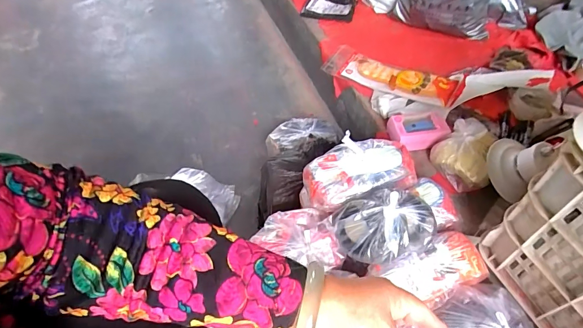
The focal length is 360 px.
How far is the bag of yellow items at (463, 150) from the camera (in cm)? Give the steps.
Endpoints: (443, 139), (487, 184)
True size ≈ 12.2 cm
Apparent size = √((487 - 443)² + (184 - 139)²) = 63 px
Distance = focal length · true size / apparent size = 360 · 12.2 / 63 = 69.7 cm
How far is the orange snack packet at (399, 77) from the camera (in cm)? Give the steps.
Endpoints: (328, 59), (455, 98)
True size ≈ 32.3 cm
Apparent size = √((455 - 328)² + (98 - 59)²) = 133 px
Distance = focal length · true size / apparent size = 360 · 32.3 / 133 = 87.4 cm
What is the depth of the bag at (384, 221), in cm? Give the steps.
Endpoints: (338, 242), (429, 206)
True size ≈ 15.9 cm
Apparent size = √((429 - 338)² + (242 - 206)²) = 98 px
Distance = focal length · true size / apparent size = 360 · 15.9 / 98 = 58.4 cm
